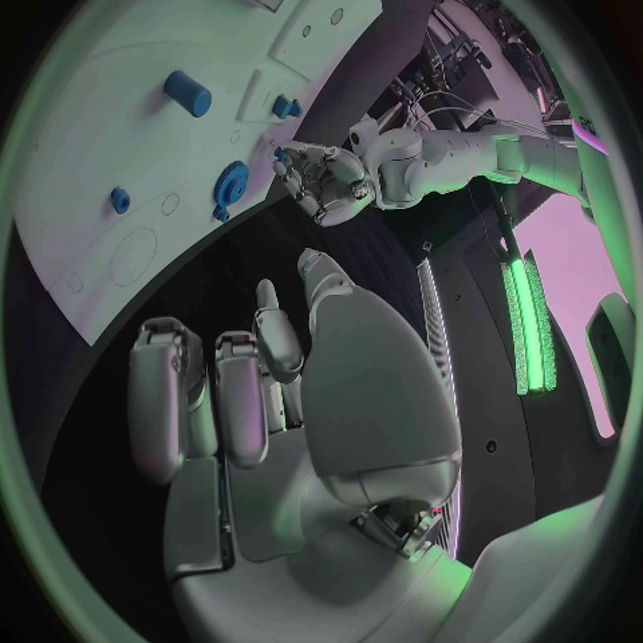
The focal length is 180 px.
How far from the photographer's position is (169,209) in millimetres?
148

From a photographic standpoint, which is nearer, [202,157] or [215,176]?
[202,157]

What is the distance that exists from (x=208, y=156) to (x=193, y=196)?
0.150 ft

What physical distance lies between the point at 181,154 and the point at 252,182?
0.614 feet

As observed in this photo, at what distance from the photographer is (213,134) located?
133mm

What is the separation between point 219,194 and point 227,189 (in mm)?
15

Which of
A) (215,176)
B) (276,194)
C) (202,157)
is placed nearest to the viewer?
(202,157)

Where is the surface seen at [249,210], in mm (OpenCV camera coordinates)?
(-159, -211, 383)

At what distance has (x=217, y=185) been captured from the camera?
19.7 centimetres

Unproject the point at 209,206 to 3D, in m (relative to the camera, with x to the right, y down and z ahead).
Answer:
(-0.157, -0.135, 0.218)

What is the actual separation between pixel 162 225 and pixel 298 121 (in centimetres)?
26.1

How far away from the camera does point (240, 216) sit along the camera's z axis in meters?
0.362

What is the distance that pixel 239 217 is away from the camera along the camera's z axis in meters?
0.359

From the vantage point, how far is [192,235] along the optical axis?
0.731 ft

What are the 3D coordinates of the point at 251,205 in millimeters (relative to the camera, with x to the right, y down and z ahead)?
(-144, -204, 352)

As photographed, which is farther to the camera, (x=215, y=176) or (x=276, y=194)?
(x=276, y=194)

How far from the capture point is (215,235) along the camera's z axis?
1.032 feet

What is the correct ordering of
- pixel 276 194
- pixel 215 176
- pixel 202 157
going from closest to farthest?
pixel 202 157
pixel 215 176
pixel 276 194

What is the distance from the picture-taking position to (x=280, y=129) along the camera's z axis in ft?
0.742

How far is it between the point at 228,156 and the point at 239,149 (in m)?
0.019

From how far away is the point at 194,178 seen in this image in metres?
0.155

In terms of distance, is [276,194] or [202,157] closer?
[202,157]

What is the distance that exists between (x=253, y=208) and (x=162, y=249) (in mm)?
264
